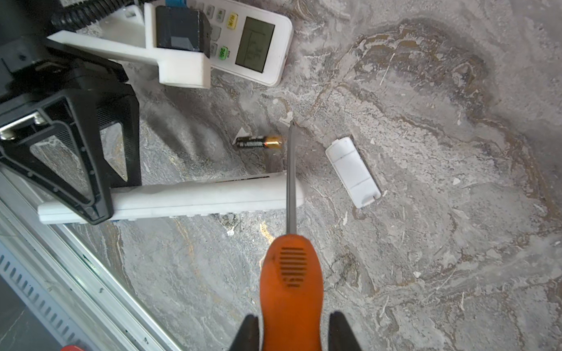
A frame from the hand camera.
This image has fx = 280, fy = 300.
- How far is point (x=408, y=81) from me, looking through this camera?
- 22.6 cm
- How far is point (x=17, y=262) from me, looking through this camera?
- 36.3 cm
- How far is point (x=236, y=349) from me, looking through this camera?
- 7.6 cm
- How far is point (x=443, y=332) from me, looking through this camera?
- 25.2 cm
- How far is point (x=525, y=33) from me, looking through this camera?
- 20.2 cm
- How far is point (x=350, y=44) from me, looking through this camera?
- 23.2 cm
